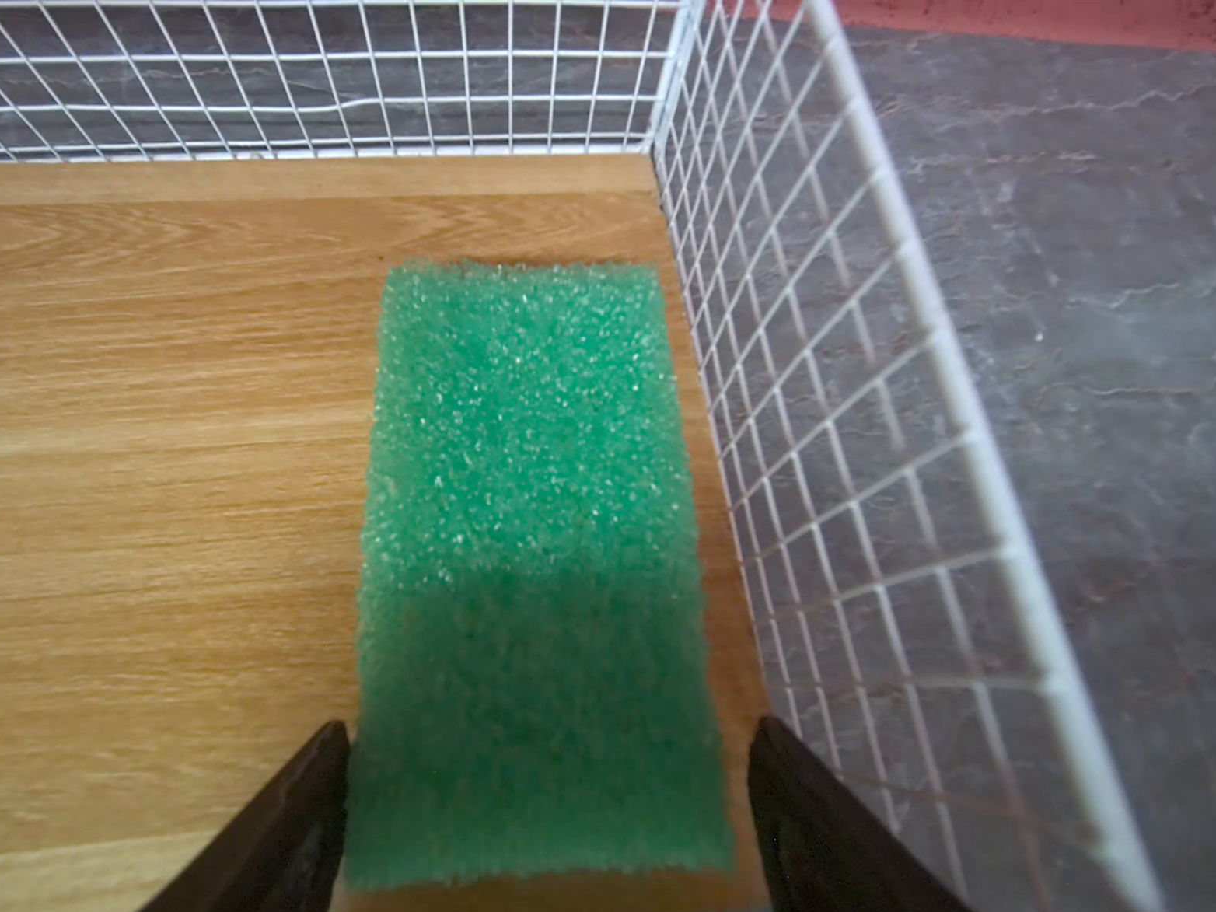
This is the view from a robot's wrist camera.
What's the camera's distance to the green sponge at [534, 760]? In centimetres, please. 9.0
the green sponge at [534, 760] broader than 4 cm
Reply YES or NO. YES.
